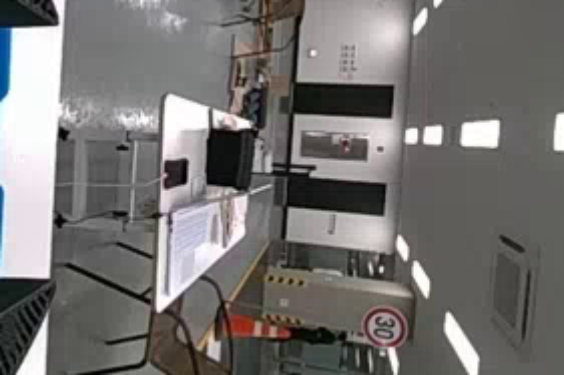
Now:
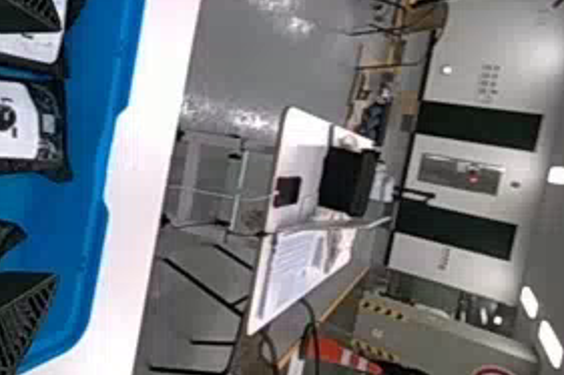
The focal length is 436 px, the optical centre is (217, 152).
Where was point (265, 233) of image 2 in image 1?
[160, 214]
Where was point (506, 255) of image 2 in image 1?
[381, 211]
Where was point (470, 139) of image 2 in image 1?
[339, 113]
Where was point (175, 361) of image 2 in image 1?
[92, 365]
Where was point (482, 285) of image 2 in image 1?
[365, 241]
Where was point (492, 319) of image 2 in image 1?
[377, 269]
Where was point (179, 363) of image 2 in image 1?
[96, 365]
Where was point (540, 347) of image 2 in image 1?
[414, 284]
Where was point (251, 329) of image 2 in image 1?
[160, 307]
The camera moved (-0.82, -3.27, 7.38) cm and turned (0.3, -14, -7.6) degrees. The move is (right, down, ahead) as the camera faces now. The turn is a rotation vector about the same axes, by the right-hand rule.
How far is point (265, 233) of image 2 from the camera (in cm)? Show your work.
Match in image 1: (160, 214)
Lens distortion: small
Corrected for the turn = (160, 214) rotated by (-0.3, 14, 7.6) degrees = (259, 215)
Disparity in y = 215 - 233 = -18 px
Pixels from centre = 215 - 152 = 63 px
Depth = (focal length * move down - pixels from centre * move ahead) / disparity = (436 * (-3.27) - 63 * 7.38) / (-18) = (-1425.72 - 464.94) / (-18) = -1890.66 / (-18) = 105.0 cm
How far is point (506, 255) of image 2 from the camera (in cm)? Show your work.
Match in image 1: (381, 211)
Lens distortion: small
Corrected for the turn = (381, 211) rotated by (-0.3, 14, 7.6) degrees = (506, 253)
Disparity in y = 253 - 255 = -2 px, too small to triangulate
Depth by eye ≈ 850.0 cm
